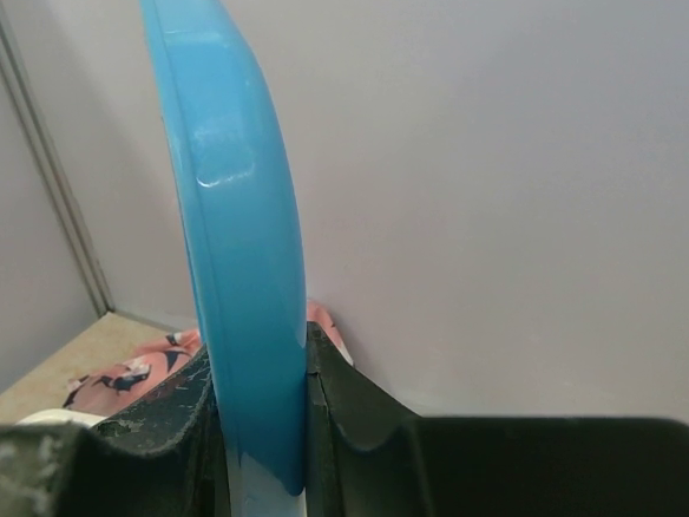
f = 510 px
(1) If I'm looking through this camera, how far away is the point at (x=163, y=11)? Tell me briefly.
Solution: I'd estimate 8.8 centimetres.
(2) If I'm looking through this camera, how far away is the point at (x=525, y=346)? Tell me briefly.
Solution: I'd estimate 62.5 centimetres.
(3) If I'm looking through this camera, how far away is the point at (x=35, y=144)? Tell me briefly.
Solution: I'd estimate 80.7 centimetres.
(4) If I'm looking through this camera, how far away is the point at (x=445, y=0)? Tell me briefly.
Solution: I'd estimate 47.9 centimetres.
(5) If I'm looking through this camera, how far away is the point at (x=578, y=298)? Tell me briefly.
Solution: I'd estimate 56.6 centimetres.
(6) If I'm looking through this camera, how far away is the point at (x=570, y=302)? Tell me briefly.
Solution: I'd estimate 57.3 centimetres.
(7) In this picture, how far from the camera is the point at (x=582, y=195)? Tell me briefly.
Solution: Maybe 51.4 centimetres.
